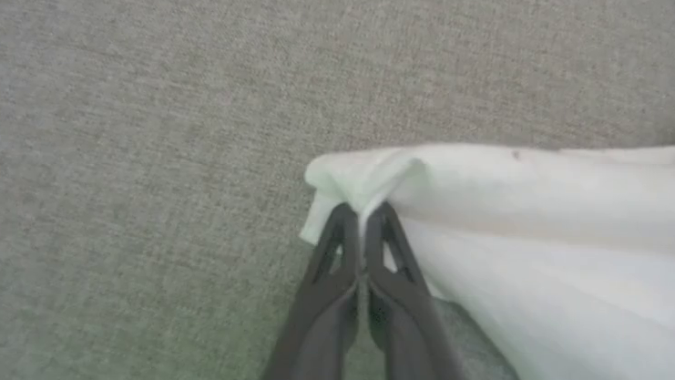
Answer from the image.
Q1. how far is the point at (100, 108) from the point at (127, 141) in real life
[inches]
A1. 0.5

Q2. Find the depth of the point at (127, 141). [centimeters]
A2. 11.2

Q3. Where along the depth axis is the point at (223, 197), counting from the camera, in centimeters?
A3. 10.8

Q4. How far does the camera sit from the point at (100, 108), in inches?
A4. 4.5

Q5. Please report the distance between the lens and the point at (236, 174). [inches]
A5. 4.4

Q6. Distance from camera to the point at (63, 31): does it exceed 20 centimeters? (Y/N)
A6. N

